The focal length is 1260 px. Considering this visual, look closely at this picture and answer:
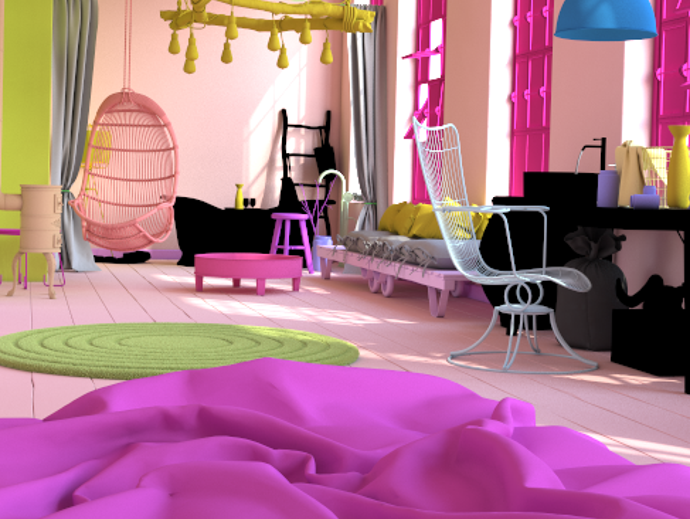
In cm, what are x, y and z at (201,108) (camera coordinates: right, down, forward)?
(-162, -171, 1417)

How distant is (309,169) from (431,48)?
265 centimetres

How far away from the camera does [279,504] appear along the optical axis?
6.02ft

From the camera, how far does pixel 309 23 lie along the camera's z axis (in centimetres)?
974

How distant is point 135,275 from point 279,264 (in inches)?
87.0

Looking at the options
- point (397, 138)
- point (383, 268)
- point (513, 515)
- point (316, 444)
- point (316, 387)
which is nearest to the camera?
point (513, 515)

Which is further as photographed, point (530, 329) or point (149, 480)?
point (530, 329)

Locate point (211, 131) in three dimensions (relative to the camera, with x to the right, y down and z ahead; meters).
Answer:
(-1.51, -1.46, 14.21)

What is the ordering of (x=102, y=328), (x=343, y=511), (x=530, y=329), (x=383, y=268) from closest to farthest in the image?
1. (x=343, y=511)
2. (x=102, y=328)
3. (x=530, y=329)
4. (x=383, y=268)

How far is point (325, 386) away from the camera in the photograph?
2.72m

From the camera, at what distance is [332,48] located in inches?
570

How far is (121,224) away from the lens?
9934mm

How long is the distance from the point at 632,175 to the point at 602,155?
73cm

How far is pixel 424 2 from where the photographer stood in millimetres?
12235

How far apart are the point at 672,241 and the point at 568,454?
16.0 ft

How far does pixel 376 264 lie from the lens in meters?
10.0

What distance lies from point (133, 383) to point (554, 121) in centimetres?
648

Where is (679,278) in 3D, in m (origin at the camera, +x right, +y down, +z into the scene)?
(1.86, 0.10, 6.98)

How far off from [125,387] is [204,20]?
7.81 metres

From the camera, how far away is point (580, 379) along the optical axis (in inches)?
233

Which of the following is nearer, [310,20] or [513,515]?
[513,515]

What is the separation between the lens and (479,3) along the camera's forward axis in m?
10.1

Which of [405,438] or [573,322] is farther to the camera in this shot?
[573,322]
